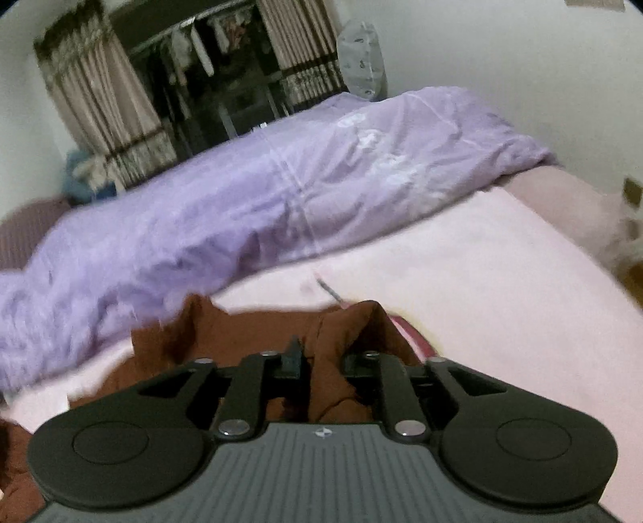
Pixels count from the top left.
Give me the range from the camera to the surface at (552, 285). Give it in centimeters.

about 28 cm

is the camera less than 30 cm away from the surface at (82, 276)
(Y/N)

N

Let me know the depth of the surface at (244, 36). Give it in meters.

about 2.23 m

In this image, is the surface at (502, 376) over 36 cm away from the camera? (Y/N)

N

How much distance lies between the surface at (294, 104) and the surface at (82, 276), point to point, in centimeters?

about 203 cm

